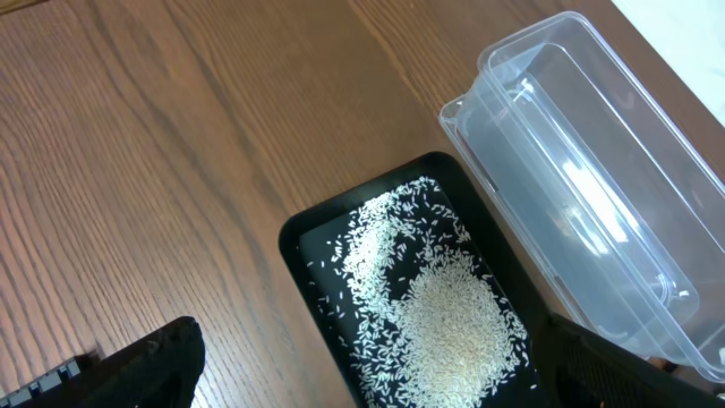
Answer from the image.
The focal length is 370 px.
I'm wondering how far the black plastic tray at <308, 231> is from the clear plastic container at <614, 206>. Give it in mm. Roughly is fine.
approximately 342 mm
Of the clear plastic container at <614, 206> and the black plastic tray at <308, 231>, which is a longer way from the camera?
the clear plastic container
